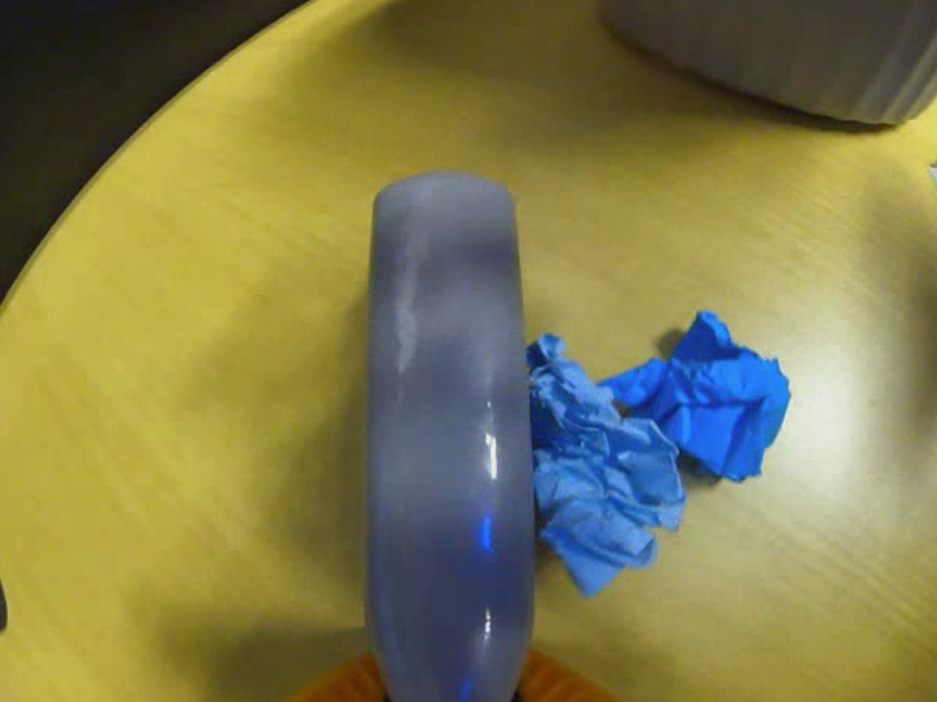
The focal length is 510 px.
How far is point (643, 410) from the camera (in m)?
0.138
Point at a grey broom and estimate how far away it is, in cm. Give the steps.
Position in the image: (448, 442)
Endpoints: (368, 578), (533, 578)
Size in the image = 533 - 368 = 165 px
True size: about 3.6 cm
Depth = focal length * true size / size in the image = 510 * 3.6 / 165 = 11.1 cm
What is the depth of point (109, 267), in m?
0.205
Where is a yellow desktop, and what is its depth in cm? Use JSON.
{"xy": [186, 379], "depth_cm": 18.4}
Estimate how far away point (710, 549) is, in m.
0.143
